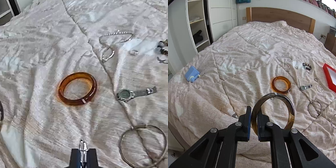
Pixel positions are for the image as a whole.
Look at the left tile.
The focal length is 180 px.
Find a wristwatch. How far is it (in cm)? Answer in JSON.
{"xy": [134, 93], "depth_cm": 30.2}
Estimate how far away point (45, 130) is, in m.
0.298
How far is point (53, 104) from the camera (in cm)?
33.3
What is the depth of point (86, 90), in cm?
33.5
